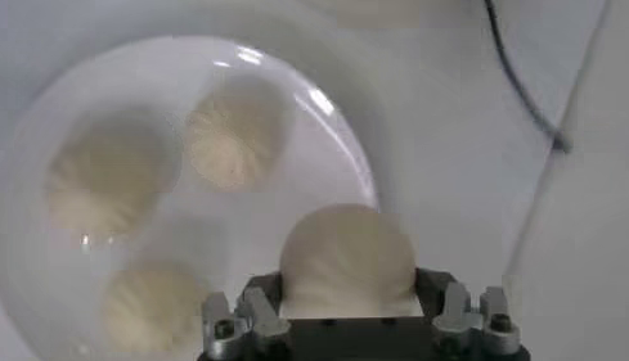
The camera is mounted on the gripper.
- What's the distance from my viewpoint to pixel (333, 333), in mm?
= 158
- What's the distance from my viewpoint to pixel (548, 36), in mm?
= 472
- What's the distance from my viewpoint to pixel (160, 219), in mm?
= 378
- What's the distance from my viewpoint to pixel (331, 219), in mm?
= 230
